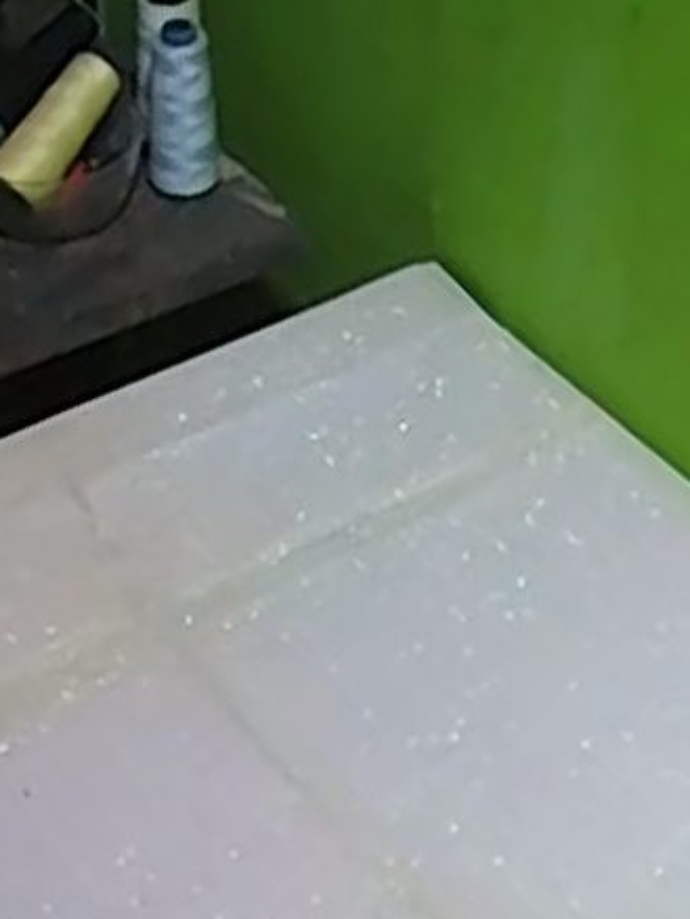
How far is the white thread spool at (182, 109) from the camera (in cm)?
97.9
